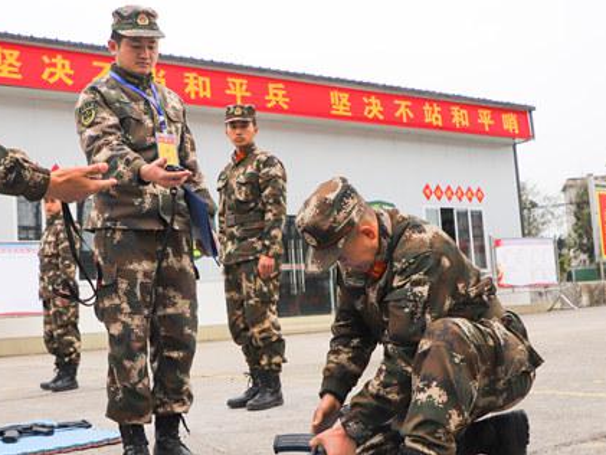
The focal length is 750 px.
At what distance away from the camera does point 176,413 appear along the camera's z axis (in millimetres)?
3074

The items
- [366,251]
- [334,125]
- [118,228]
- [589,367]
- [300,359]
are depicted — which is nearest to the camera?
[366,251]

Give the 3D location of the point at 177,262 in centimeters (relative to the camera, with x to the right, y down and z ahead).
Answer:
(-53, 15, 314)

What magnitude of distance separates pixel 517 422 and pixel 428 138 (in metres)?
15.2

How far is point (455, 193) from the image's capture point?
17.6m

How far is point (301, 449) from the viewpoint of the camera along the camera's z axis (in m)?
2.64

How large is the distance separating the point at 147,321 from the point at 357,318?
952 millimetres

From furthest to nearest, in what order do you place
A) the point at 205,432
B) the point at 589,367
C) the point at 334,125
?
1. the point at 334,125
2. the point at 589,367
3. the point at 205,432

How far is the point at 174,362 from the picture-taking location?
10.1ft

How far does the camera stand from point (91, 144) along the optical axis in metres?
3.09

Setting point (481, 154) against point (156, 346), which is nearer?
point (156, 346)

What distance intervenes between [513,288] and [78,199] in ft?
50.2

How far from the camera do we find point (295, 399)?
4.88 m

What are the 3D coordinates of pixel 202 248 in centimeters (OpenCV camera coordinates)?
(-45, 9, 327)

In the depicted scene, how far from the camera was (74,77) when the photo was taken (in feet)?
38.9

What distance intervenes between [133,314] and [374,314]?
105 centimetres

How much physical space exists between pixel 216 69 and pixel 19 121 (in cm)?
379

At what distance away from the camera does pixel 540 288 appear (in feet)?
56.3

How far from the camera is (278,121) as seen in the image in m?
14.7

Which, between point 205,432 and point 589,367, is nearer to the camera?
point 205,432

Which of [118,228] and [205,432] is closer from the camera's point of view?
[118,228]

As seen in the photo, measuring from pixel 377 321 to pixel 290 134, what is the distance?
12.6 m

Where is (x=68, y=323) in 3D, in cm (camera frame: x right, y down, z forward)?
(-194, 79, 602)
